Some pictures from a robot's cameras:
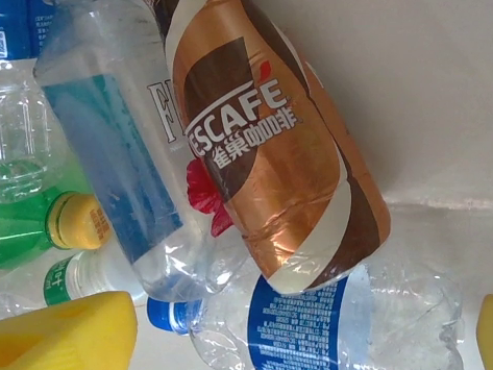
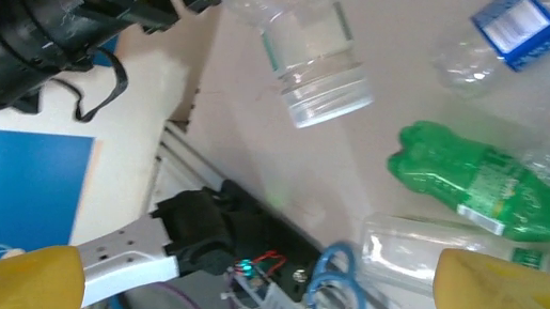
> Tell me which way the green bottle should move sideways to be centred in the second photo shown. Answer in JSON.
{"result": "left"}
